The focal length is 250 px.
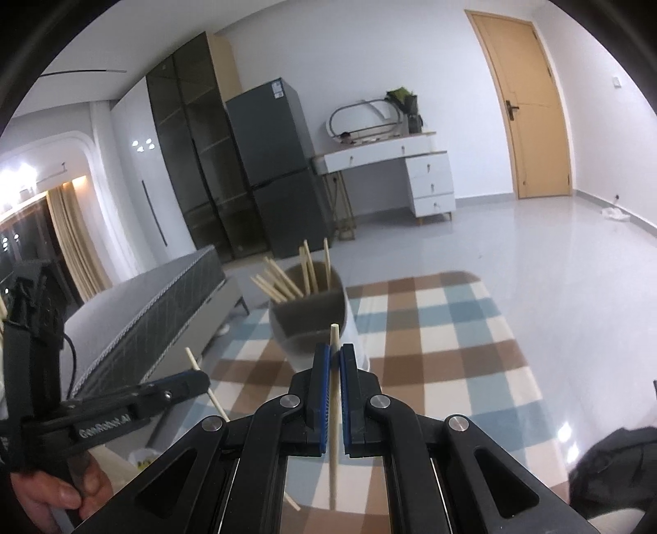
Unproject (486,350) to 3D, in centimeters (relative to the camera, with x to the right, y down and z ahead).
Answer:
(23.9, 10.3, 33.9)

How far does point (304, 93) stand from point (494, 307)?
7.565 feet

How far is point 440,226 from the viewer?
180.7 cm

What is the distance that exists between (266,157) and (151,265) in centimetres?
181.3

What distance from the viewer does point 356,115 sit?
5.989 feet

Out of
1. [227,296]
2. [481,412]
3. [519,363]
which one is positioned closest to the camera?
[481,412]

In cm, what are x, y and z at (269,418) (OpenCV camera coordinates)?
(-2.1, 4.2, 7.1)

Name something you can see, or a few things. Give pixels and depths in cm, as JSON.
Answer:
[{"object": "holder", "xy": [312, 325], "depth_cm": 35.2}]

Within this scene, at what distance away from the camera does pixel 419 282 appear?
1.856ft

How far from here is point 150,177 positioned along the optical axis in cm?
185.1

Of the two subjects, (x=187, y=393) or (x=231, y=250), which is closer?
(x=187, y=393)

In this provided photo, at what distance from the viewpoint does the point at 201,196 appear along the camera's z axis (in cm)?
192.0

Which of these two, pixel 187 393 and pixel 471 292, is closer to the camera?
pixel 187 393

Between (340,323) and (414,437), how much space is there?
28.3cm

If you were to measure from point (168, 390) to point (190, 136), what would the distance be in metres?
2.331

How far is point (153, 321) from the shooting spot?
2.430 ft

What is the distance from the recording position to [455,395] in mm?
294

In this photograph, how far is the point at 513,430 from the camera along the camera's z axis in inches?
8.39
